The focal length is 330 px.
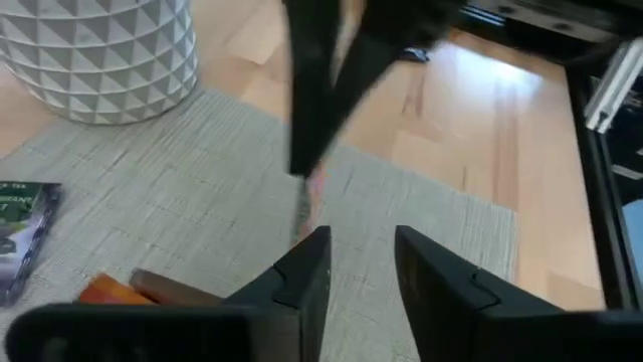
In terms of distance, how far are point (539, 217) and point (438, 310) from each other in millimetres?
262

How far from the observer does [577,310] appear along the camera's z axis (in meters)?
0.243

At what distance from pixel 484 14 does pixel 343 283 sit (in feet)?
1.344

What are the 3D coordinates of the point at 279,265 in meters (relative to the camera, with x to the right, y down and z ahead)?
(-0.010, 0.019, 0.074)

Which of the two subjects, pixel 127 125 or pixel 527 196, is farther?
pixel 527 196

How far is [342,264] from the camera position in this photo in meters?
0.223

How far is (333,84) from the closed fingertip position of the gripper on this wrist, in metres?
0.056

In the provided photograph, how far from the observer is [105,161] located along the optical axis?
0.764 feet

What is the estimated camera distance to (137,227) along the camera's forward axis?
21.1cm

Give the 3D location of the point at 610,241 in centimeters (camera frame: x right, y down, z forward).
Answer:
(24.6, 4.9, 27.7)

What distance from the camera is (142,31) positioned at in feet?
0.668

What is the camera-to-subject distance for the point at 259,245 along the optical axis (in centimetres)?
22.0

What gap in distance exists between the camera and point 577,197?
0.304 m

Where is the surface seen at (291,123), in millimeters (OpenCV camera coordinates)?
(-12, -23, 122)

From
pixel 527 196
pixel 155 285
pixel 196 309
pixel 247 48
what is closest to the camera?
pixel 196 309

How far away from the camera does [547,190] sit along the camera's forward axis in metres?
0.301

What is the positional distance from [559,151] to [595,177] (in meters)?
0.040

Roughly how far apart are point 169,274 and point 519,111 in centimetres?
37.7

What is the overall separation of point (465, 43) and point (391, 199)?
0.906ft

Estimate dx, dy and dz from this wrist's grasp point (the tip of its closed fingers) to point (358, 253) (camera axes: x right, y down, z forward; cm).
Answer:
(1.4, 3.0, 12.0)

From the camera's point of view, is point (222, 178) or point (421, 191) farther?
point (421, 191)

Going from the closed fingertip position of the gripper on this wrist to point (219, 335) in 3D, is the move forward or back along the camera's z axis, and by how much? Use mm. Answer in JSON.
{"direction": "back", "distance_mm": 75}

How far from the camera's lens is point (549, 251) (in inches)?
10.35

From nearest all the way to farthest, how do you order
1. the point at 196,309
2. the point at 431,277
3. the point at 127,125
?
the point at 196,309 → the point at 431,277 → the point at 127,125

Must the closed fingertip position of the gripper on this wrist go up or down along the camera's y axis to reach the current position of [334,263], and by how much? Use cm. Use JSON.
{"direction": "down", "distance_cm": 3.5}

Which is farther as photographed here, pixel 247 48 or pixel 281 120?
pixel 247 48

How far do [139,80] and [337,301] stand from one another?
0.666ft
